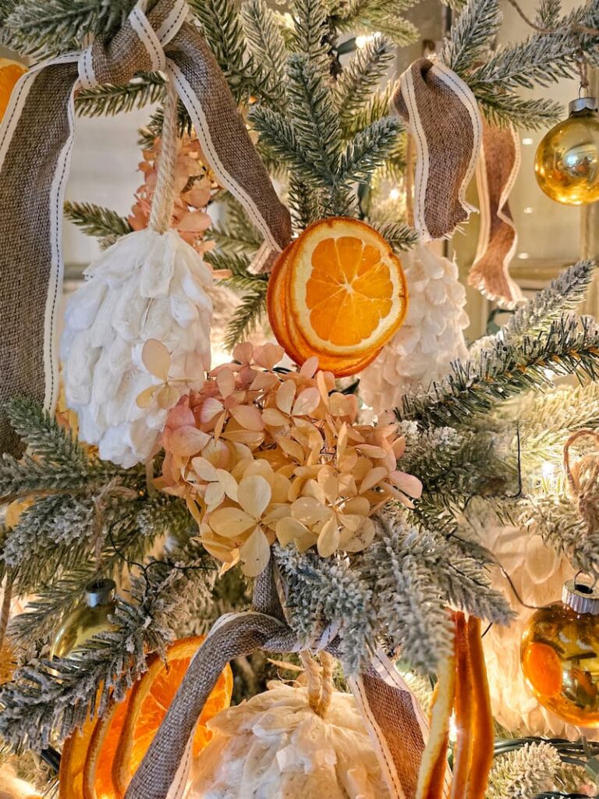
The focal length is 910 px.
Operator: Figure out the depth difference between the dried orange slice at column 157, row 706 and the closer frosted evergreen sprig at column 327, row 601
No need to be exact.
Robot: Depth difference is 8 centimetres.
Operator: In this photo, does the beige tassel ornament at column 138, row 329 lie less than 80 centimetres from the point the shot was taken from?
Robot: yes
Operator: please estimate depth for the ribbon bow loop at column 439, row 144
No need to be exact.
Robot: Depth: 44 centimetres.
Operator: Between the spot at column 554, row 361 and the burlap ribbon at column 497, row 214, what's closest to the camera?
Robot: The spot at column 554, row 361 is nearer the lens.
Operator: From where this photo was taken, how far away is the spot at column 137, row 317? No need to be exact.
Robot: The spot at column 137, row 317 sits about 39 centimetres away.
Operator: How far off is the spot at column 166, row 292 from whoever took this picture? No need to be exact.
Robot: It's roughly 40 centimetres from the lens.
